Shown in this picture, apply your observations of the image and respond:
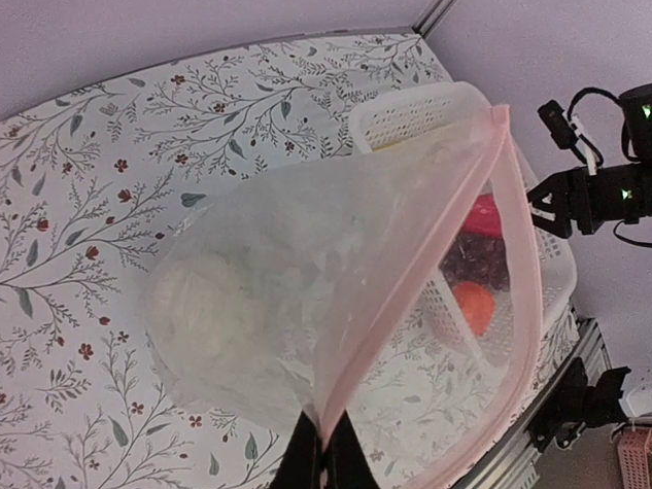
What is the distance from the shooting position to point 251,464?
321 millimetres

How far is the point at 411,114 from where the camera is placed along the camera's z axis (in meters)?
0.43

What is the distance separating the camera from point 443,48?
0.65 m

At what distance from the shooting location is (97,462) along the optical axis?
0.26m

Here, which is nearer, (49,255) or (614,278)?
(49,255)

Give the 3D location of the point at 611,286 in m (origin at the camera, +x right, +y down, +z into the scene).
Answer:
(0.575, 0.087, 0.544)

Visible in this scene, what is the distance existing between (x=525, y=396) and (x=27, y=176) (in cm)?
77.2

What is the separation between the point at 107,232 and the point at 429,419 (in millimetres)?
424

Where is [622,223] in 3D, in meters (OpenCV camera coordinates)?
(0.543, -0.035, 0.484)

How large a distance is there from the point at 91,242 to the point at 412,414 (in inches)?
16.16

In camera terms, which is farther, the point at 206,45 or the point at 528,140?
the point at 528,140

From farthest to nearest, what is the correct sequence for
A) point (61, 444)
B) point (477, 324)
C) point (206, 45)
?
point (206, 45)
point (477, 324)
point (61, 444)

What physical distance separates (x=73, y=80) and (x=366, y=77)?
0.44 m

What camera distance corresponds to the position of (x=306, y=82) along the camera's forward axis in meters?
0.48

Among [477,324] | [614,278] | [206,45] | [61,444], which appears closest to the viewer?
[61,444]

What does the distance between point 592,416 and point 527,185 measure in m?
0.38

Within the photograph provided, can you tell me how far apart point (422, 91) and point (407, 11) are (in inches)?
12.87

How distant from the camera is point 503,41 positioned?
1.740 ft

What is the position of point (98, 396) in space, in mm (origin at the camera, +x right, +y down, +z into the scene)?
(-233, 158, 286)

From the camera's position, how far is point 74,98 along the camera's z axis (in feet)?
1.15

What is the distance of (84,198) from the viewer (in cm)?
33.1

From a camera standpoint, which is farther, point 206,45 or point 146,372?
point 206,45

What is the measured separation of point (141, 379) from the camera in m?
0.31
